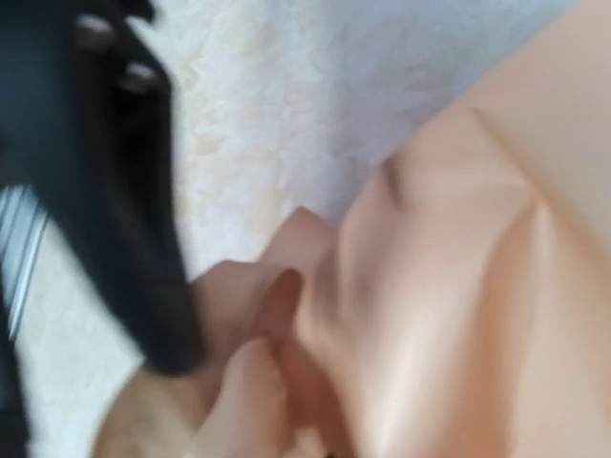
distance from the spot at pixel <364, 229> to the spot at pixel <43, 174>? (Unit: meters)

about 0.069 metres

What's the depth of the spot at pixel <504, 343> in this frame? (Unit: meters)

about 0.087 metres

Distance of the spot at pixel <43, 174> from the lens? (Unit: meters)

about 0.070 metres

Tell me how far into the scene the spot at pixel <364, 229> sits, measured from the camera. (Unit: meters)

about 0.111 metres

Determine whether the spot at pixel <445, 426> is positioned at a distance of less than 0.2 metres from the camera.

yes

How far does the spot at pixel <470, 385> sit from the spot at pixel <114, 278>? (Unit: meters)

about 0.067 metres

